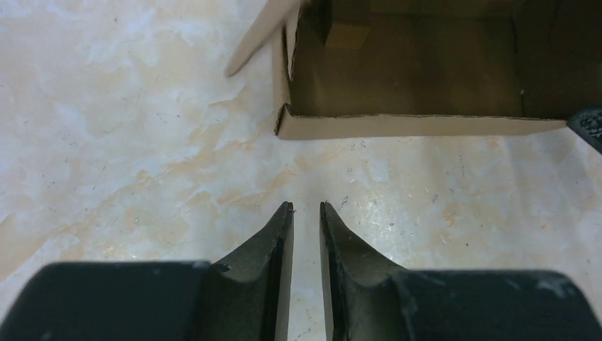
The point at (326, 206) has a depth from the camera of 13.8 cm.
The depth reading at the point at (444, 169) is 20.3 cm.
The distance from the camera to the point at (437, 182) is 20.1 cm.
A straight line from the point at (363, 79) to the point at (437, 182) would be 8.3 cm long.
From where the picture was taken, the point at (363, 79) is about 20.3 cm away.
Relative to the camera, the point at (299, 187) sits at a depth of 18.8 cm.
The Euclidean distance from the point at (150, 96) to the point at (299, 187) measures 10.6 cm.
